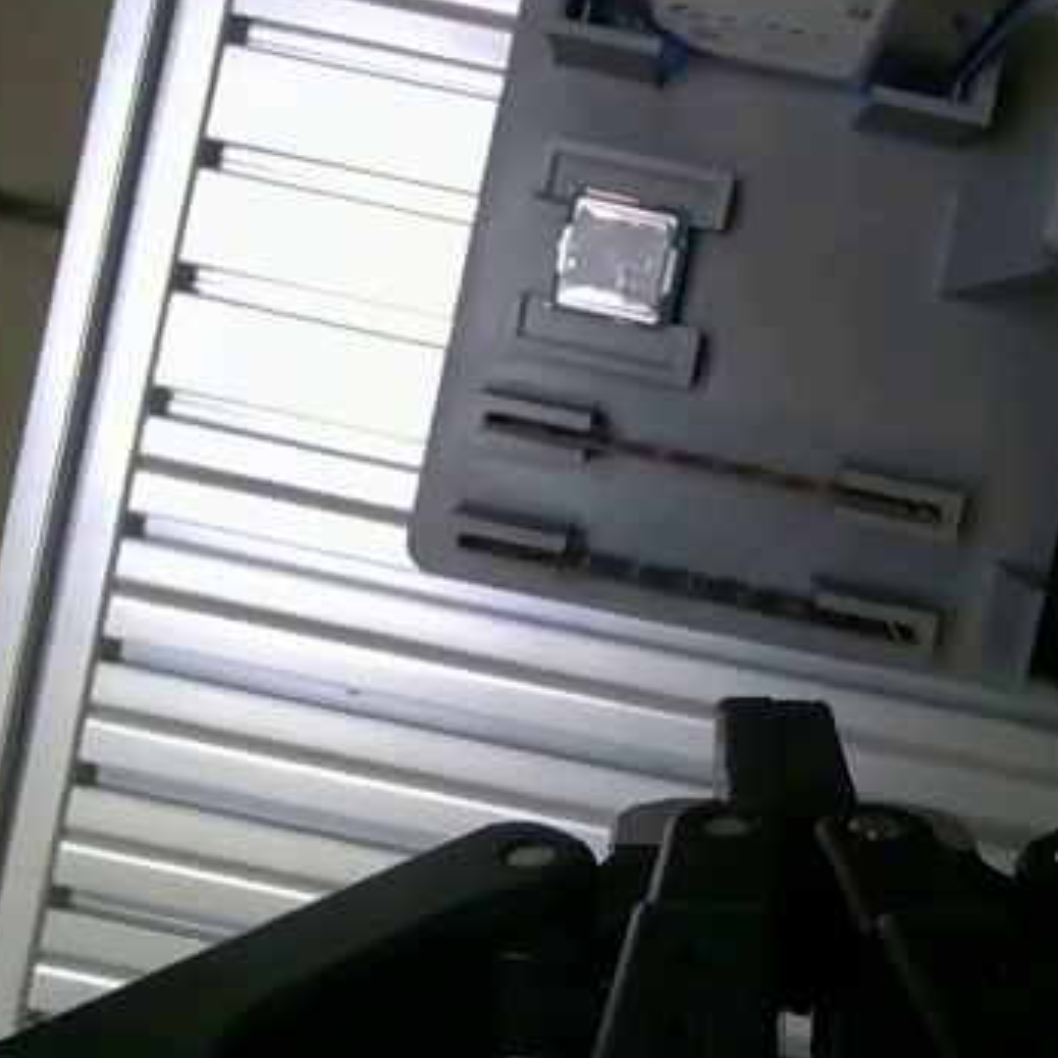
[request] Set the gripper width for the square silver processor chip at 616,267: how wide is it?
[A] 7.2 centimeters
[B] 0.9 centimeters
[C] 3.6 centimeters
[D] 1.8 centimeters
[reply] [C] 3.6 centimeters
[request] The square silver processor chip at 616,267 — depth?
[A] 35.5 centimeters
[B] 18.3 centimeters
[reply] [A] 35.5 centimeters
